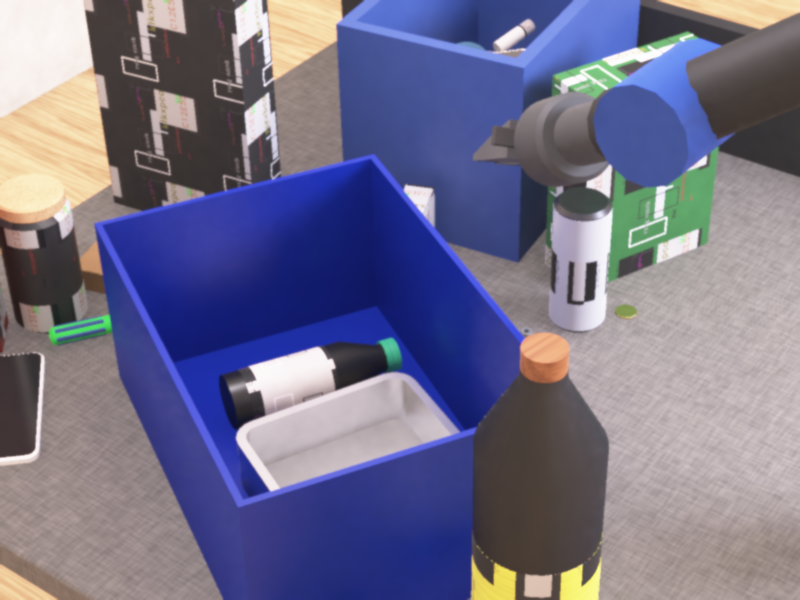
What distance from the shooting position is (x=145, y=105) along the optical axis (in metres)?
1.584

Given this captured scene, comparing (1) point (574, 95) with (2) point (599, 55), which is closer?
(1) point (574, 95)

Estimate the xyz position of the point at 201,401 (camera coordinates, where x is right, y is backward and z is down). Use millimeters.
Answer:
(-178, -1418, 91)

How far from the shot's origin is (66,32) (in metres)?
3.405

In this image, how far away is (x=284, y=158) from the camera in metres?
1.753

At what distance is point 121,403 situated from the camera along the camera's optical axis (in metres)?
1.423

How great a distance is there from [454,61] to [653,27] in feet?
1.074

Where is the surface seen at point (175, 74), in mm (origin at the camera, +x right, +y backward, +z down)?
(-219, -1541, -220)

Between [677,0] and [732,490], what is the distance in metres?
2.573

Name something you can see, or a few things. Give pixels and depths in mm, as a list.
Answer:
- can (580, 259): 1436 mm
- battery (514, 36): 1702 mm

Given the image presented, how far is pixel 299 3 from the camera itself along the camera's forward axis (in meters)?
3.742

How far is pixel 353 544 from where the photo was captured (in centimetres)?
113.8

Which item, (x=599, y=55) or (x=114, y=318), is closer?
(x=114, y=318)

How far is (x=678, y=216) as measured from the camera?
155.7 centimetres

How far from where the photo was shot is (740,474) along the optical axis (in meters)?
1.332

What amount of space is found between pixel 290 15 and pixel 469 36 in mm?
1968

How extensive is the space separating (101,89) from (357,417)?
1.554 feet

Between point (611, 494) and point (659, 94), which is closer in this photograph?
point (659, 94)
